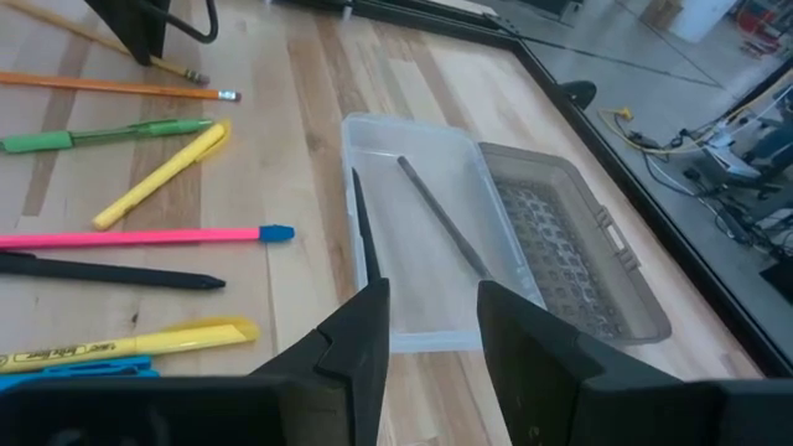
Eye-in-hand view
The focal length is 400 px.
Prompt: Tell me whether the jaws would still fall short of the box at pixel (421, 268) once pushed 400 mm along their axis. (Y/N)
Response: N

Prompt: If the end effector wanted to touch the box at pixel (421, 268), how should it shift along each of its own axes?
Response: 8 mm right, 88 mm down, 190 mm forward

